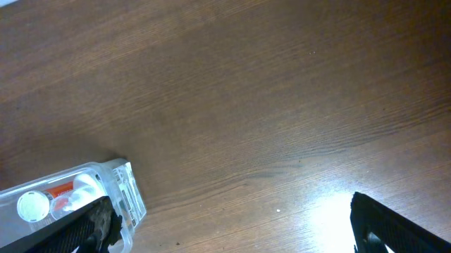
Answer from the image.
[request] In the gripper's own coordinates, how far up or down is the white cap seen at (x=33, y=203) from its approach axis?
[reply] down: 4.4 in
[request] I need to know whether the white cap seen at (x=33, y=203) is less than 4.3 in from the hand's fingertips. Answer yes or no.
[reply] no
